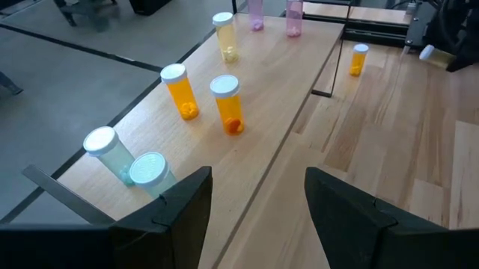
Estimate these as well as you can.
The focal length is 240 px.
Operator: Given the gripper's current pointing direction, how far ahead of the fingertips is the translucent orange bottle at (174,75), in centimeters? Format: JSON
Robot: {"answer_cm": 15.1}
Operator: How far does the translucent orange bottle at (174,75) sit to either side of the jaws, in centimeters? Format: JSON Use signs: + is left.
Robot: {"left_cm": 7.7}
